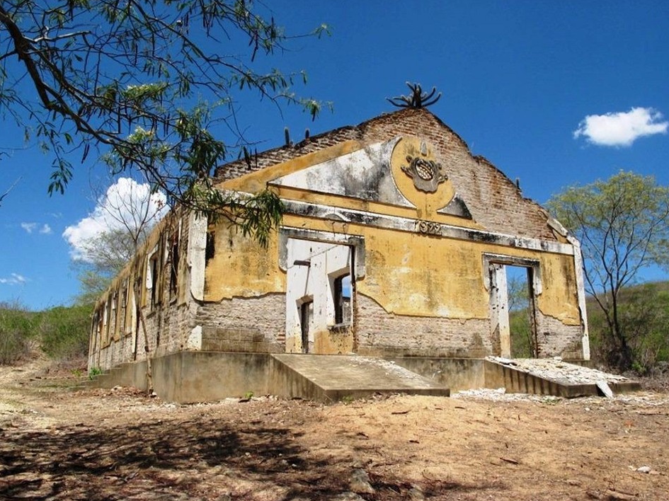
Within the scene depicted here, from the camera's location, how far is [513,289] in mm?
31903

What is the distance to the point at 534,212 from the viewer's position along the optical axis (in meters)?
15.0

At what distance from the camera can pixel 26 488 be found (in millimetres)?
4038

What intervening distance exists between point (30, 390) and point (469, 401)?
1055 cm

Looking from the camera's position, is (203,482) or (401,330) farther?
(401,330)

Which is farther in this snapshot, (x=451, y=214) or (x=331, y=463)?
(x=451, y=214)

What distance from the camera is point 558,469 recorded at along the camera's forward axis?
502 cm

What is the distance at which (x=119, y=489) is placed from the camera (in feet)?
13.3

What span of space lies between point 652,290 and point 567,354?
11.0 m

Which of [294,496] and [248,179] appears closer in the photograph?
[294,496]

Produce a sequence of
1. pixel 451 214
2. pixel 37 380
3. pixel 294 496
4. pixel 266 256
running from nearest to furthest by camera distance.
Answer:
pixel 294 496 < pixel 266 256 < pixel 451 214 < pixel 37 380

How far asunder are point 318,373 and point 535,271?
7649 millimetres

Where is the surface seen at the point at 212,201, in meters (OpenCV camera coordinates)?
(-1.13, -0.45, 5.31)

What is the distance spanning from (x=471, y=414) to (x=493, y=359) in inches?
222

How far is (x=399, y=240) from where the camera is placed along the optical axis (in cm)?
1255

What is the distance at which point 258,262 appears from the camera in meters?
10.7

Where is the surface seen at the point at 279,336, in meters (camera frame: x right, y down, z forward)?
(-1.00, 1.58, 10.61)

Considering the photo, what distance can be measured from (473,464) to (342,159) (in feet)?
27.5

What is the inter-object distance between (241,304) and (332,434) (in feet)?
15.8

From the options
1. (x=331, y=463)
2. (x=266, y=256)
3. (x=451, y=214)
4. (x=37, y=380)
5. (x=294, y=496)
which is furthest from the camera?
(x=37, y=380)

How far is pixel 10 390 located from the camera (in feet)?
43.3

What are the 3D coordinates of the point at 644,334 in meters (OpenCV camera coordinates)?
(11.00, 2.98, 20.45)

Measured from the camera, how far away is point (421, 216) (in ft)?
42.8
